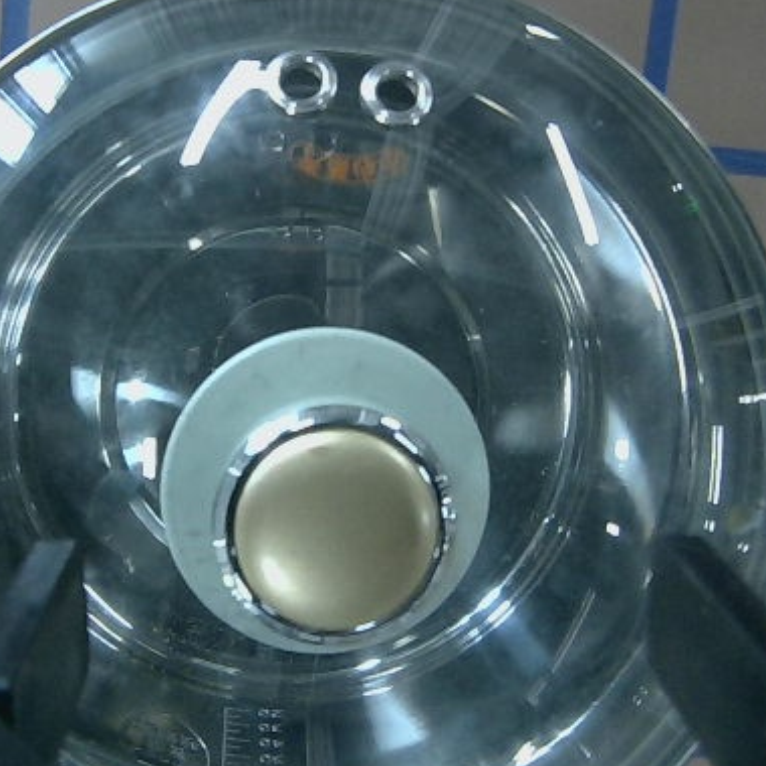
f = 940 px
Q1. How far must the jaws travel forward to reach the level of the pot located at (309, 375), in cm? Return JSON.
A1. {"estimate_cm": 2.8}

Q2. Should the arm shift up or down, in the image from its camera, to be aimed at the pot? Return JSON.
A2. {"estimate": "up"}

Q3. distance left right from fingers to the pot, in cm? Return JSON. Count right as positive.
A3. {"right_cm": -1.0}

